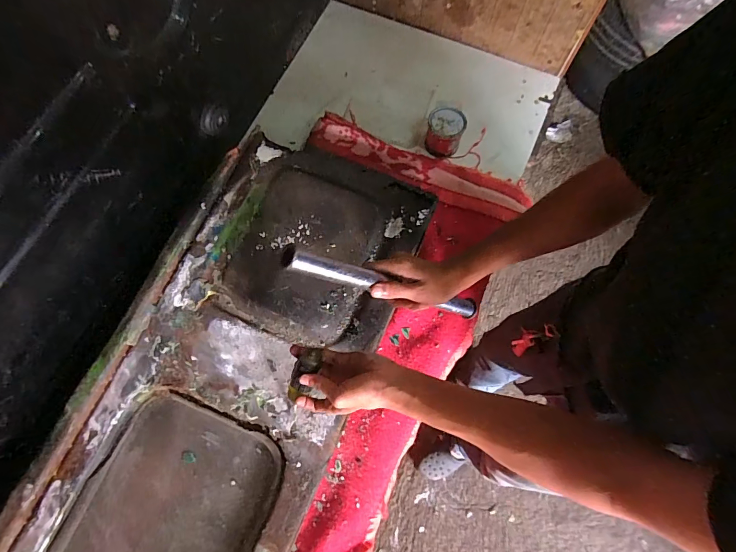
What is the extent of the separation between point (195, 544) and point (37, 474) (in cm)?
24.2

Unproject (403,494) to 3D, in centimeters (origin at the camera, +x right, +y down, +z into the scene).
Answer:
(11.3, 69.1, 119.5)

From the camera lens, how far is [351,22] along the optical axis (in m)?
0.886

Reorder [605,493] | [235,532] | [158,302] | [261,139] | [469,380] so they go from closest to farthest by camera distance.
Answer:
[605,493] → [235,532] → [158,302] → [261,139] → [469,380]

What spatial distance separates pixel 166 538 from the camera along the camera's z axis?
54.4cm

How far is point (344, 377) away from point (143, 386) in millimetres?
331

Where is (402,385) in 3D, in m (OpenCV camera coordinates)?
(0.040, 0.129, 0.446)

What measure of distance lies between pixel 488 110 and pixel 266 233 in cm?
53.8

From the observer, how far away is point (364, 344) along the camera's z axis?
1.978ft

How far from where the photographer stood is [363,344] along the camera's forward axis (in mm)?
603

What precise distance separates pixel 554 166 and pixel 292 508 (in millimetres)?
1492

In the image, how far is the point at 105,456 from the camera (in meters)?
0.559

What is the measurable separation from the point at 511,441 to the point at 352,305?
0.320 m

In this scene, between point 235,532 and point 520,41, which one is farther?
point 520,41

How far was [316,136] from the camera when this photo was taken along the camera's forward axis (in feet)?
2.383

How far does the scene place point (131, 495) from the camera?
0.553 metres

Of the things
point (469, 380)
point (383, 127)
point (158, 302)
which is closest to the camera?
point (158, 302)

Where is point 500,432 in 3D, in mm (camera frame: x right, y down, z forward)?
(136, 161, 390)

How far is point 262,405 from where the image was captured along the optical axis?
0.576m

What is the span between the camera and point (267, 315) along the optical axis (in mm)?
621

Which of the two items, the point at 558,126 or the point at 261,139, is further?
the point at 558,126

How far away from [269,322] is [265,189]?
0.235 meters

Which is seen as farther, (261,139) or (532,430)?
(261,139)
